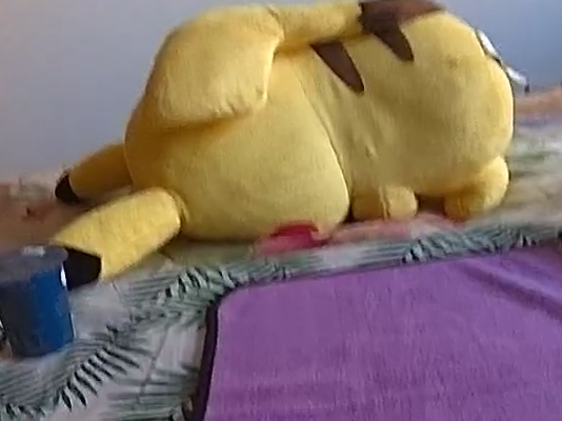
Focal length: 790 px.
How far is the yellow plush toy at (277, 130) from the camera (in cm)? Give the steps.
True size ≈ 21.5 cm
Opposite edges: (256, 7), (294, 224)
Apparent size = √((294 − 256)² + (224 − 7)²) = 220 px
Distance = focal length × true size / apparent size = 790 × 21.5 / 220 = 77.2 cm
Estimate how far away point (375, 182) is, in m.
0.749
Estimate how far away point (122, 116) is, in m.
1.755
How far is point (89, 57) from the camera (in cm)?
169.0
